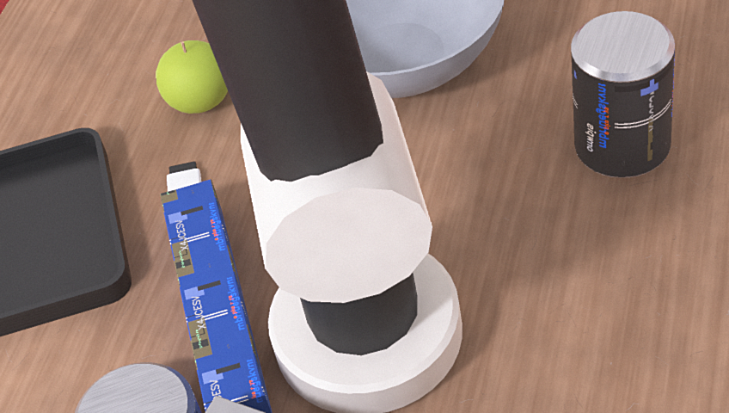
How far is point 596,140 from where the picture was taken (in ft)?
3.361

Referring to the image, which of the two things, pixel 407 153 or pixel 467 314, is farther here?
pixel 467 314

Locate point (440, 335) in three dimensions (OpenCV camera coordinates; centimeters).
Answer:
(5.2, 8.8, 93.3)

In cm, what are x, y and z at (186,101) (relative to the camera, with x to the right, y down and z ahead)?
(-14.6, -8.7, 112.9)

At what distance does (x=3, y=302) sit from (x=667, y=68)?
52.7 cm

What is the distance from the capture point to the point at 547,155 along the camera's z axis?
3.528 feet

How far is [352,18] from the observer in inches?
47.15

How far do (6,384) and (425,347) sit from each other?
314 mm

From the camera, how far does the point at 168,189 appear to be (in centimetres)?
109.9

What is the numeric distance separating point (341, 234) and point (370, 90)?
87 millimetres

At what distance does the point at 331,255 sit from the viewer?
82.4 centimetres

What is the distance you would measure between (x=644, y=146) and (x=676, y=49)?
0.150 meters

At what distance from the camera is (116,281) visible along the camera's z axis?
1.026 metres

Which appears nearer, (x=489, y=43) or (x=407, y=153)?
(x=407, y=153)

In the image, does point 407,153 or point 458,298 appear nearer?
point 407,153

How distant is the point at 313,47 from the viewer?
72.8 centimetres

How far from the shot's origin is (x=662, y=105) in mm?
1000
